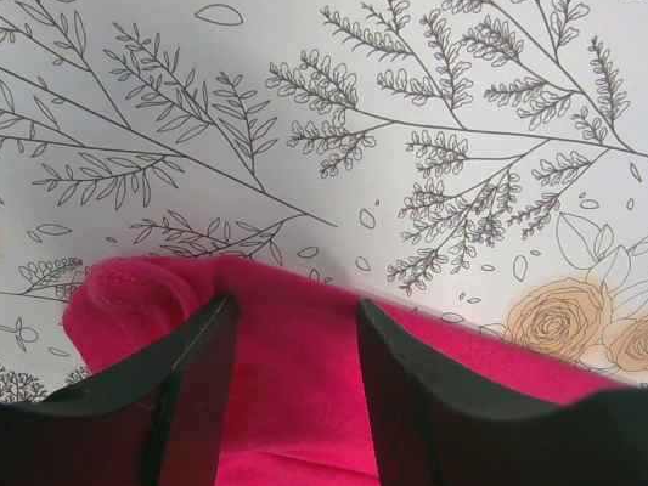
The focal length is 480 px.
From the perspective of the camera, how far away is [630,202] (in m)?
0.156

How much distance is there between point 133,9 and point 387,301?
11.2cm

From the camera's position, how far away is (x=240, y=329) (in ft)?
0.492

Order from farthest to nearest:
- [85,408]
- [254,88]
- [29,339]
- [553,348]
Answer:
[553,348]
[29,339]
[254,88]
[85,408]

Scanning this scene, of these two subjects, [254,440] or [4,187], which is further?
[254,440]

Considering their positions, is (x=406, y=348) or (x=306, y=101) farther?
(x=306, y=101)

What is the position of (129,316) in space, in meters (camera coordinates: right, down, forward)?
(-0.059, 0.022, 0.141)

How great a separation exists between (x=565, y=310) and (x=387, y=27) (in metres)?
0.115

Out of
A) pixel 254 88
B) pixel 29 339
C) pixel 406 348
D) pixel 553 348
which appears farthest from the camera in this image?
pixel 553 348

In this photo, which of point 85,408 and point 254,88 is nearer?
point 85,408

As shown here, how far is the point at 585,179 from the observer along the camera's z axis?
15.1 cm

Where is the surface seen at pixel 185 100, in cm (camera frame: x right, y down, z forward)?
(-3.7, -3.8, 12.4)

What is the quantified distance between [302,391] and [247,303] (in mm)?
37

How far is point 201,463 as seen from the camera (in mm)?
99

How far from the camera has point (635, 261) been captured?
0.167 m

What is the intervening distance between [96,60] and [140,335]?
0.079m

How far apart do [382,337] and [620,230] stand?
103 mm

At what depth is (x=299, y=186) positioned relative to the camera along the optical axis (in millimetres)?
139

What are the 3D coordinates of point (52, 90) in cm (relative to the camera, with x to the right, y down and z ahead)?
(-7.0, -3.9, 11.8)

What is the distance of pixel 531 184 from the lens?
0.149 m

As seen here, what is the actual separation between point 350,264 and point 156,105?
74 millimetres

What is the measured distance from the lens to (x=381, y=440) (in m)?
0.103

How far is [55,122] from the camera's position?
12.1 centimetres
